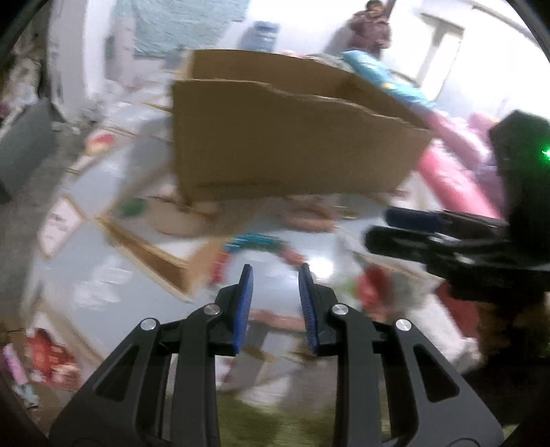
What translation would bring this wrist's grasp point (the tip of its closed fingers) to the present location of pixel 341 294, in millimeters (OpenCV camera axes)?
(53, 27, 31)

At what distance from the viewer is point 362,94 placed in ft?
1.008

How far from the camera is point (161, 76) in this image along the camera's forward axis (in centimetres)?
42.9

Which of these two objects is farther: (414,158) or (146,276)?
(414,158)

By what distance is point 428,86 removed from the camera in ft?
6.843

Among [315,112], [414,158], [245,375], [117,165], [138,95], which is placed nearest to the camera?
[245,375]

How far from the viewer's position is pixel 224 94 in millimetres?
125

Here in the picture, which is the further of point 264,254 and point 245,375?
point 264,254

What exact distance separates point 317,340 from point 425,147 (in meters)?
0.269

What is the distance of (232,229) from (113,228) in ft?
0.368

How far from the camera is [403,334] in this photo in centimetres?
5.6

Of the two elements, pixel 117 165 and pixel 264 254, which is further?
pixel 117 165

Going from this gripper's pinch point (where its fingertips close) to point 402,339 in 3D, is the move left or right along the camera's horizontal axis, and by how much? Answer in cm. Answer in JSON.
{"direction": "right", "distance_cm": 4.3}

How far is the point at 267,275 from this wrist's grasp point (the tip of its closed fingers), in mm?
30

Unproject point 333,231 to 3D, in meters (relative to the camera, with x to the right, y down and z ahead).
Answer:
(0.056, 0.011, 0.203)

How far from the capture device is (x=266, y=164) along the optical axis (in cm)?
19.0

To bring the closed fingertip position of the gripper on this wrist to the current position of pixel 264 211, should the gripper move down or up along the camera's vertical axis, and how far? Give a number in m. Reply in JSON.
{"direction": "up", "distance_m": 0.043}

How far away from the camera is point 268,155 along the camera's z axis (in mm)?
182

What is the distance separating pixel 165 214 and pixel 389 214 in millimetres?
205

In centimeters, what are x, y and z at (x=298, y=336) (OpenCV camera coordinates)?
(1.5, 8.3, 13.4)

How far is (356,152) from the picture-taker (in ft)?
0.658

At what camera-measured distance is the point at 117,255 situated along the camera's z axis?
13.4cm

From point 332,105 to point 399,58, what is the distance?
314.8cm

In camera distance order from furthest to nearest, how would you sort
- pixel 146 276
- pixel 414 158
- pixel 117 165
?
pixel 414 158, pixel 117 165, pixel 146 276

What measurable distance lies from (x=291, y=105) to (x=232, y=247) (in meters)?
0.123

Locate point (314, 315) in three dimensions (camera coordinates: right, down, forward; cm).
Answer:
(1.4, 3.7, 7.4)

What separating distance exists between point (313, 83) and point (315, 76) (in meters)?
0.014
